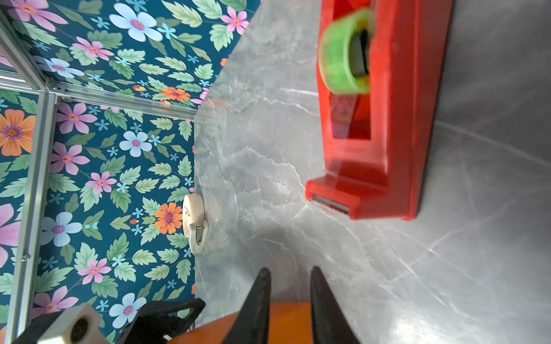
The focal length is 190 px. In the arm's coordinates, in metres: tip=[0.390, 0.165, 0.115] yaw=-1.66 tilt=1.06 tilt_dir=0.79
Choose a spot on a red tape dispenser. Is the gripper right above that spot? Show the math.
Red tape dispenser: at (381, 39)
Going straight down, the gripper lands at: (285, 277)
Offset right in the picture ≈ 0.037 m
Offset up in the picture ≈ 0.111 m
Picture right, in the arm's axes = (cos(yaw), sin(yaw)) = (cos(-1.66), sin(-1.66)) = (-0.089, -0.996)
Picture up, in the arm's axes = (-sin(yaw), cos(yaw)) = (0.996, -0.089)
Move = offset right × picture right + offset up × picture up = 0.037 × (-0.089, -0.996) + 0.111 × (0.996, -0.089) = (0.107, -0.047) m
Target = tip + move = (0.390, 0.165) + (0.107, -0.047) = (0.497, 0.118) m
Distance to move = √(0.107² + (-0.047)²) = 0.117 m
Lined up (within 0.02 m)? 0.117 ≥ 0.02, so no
